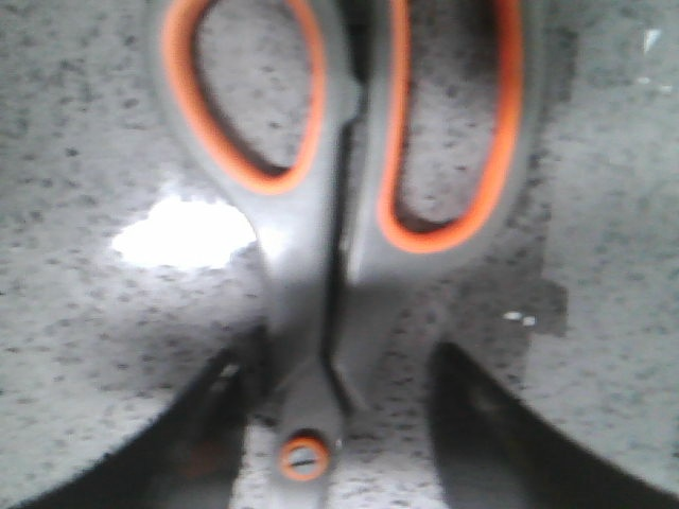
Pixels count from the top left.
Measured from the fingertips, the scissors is 3 cm away.
